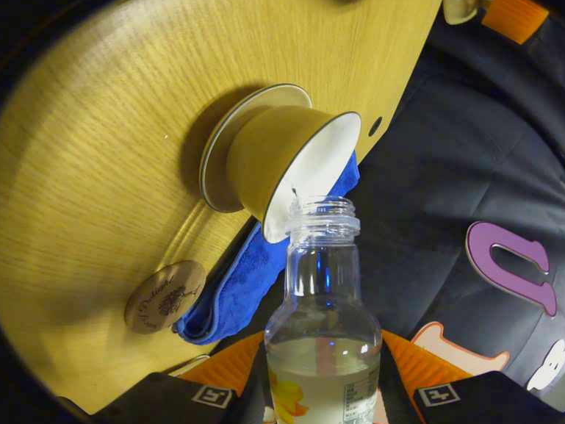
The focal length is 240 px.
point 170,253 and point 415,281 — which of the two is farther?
point 415,281

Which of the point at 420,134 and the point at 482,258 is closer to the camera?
the point at 482,258

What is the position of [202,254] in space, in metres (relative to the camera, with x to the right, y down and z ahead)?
(-0.078, 0.044, 0.213)

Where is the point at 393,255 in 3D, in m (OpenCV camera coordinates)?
(0.252, 0.112, 0.481)

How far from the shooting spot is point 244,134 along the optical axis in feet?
0.404

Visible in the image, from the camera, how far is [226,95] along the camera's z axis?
0.124 metres

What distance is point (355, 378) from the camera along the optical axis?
0.077 m

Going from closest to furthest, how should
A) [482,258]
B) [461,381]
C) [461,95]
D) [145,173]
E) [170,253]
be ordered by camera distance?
1. [461,381]
2. [145,173]
3. [170,253]
4. [482,258]
5. [461,95]

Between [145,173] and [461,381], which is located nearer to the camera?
[461,381]

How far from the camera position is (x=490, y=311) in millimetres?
343

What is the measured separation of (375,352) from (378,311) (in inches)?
16.20

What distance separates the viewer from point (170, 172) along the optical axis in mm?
129

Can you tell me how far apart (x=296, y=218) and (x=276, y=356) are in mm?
77

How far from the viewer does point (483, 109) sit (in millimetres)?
395

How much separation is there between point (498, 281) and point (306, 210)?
48.3 centimetres

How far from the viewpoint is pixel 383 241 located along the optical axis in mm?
503

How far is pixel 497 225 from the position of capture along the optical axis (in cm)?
40.1

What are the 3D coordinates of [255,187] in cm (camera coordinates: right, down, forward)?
(-1.4, -1.4, 11.9)

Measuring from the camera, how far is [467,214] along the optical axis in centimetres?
44.0

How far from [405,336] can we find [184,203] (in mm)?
503

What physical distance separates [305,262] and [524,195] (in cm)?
67.2

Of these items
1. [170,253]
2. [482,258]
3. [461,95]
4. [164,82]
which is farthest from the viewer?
[461,95]

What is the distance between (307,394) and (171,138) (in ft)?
0.531
